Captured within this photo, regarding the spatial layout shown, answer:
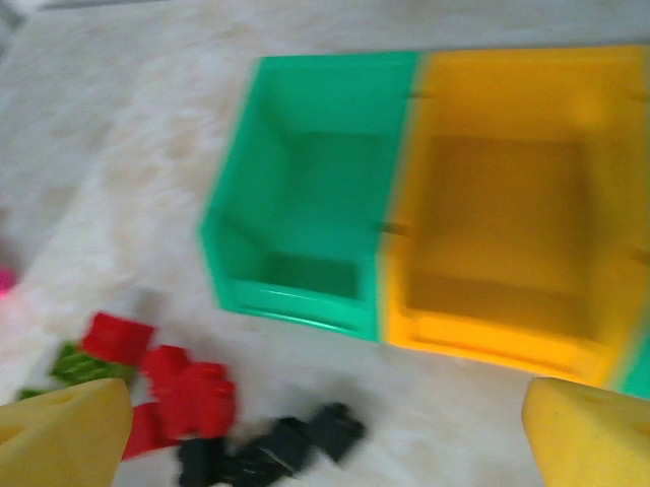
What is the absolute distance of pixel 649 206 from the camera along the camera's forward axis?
0.19m

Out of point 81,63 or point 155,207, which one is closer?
point 155,207

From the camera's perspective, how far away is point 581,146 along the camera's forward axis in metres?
0.28

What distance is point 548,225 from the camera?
10.59 inches

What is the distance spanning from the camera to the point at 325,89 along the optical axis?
293mm

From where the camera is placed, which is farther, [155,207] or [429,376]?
[155,207]

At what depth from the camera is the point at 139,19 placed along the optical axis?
485 mm

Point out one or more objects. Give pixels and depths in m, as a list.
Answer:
- green bin (316, 183): 0.333 m
- orange-yellow bin (513, 203): 0.281 m

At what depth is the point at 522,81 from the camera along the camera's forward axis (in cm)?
24.8

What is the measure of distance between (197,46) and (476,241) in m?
0.37

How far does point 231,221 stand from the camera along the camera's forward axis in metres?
0.26

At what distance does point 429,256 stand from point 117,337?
0.23m

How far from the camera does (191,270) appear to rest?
341 mm

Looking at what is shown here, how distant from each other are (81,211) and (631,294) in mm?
451

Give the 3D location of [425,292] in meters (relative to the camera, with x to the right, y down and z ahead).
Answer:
(0.068, 0.031, 0.274)

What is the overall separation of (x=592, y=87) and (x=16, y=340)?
1.651ft

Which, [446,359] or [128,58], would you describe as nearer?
[446,359]

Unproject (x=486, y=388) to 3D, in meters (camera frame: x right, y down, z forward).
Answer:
(0.102, 0.089, 0.251)
